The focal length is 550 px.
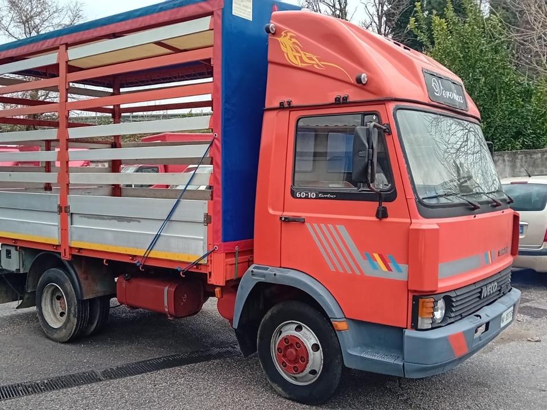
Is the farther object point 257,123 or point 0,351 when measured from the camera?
point 0,351

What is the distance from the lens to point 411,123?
393 cm

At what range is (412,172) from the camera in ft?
12.4

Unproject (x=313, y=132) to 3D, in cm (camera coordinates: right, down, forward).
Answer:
(30, -55, 417)

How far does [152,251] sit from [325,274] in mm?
1610

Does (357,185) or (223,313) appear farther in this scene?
(223,313)

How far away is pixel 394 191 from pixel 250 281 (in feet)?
4.50

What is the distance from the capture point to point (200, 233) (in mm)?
4434

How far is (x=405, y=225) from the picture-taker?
12.1 feet

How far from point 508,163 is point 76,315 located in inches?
424

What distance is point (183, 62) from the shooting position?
15.0 ft

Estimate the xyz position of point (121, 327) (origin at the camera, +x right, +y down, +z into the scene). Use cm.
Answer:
(-183, 147, 665)

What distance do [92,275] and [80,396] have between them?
5.10ft

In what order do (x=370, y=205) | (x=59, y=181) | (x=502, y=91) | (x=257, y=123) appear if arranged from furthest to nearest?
(x=502, y=91), (x=59, y=181), (x=257, y=123), (x=370, y=205)

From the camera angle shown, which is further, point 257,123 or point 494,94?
point 494,94

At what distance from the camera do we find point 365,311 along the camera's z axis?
12.8ft

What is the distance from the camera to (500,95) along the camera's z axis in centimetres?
1375

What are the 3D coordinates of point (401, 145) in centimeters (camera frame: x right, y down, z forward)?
(88, -41, 381)

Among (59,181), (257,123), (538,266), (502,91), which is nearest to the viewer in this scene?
(257,123)

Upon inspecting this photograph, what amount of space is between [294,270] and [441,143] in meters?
1.46

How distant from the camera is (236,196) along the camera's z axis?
4430mm

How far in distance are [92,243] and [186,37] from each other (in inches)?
84.5

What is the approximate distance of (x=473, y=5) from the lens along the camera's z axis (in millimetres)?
15110
